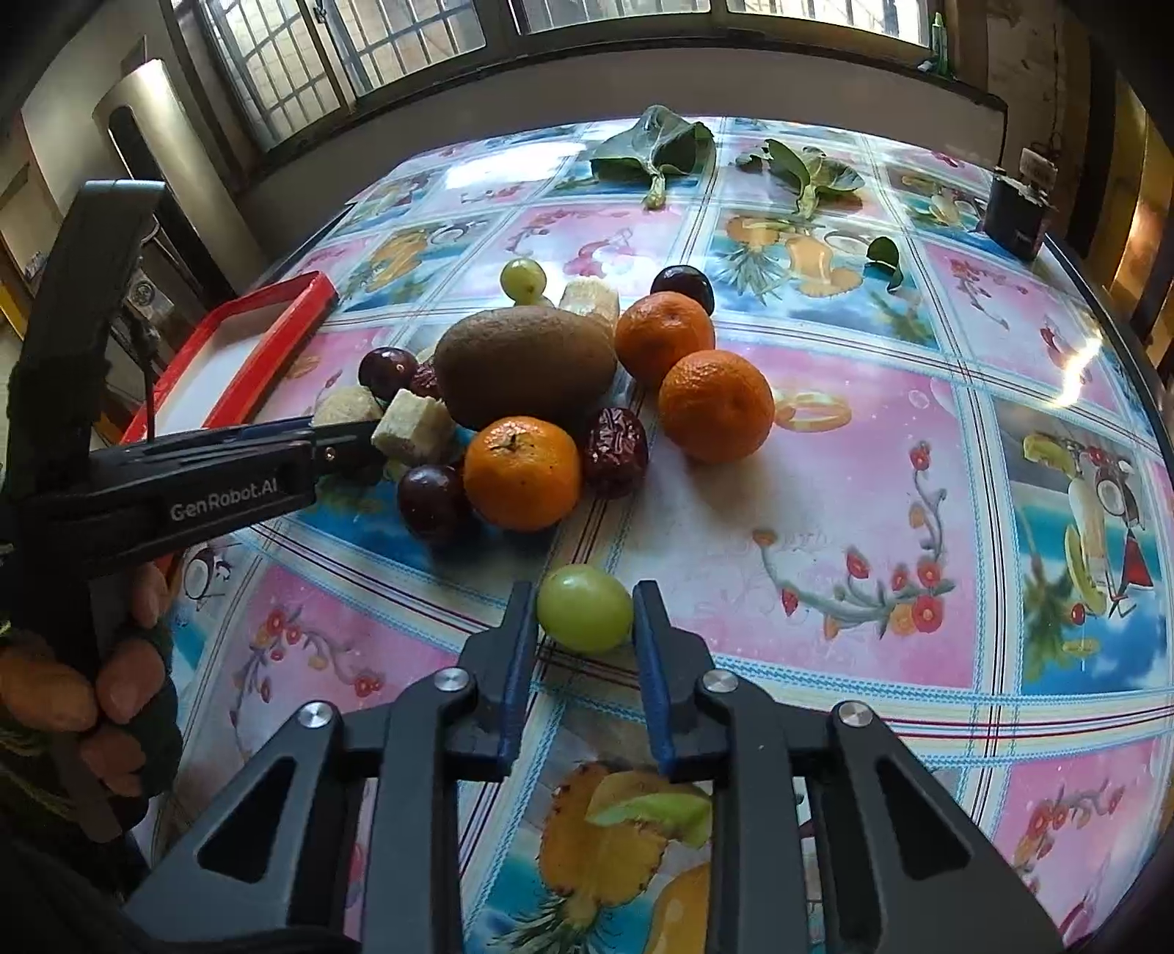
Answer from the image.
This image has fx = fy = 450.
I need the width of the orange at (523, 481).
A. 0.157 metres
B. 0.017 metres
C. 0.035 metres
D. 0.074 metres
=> C. 0.035 metres
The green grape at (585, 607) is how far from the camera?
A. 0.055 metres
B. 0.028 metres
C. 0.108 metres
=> C. 0.108 metres
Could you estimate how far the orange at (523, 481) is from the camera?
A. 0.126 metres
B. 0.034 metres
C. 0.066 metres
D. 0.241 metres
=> A. 0.126 metres
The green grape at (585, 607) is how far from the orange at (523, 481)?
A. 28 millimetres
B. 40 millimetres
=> B. 40 millimetres
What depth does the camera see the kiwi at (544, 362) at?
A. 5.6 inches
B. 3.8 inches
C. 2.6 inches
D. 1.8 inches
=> A. 5.6 inches
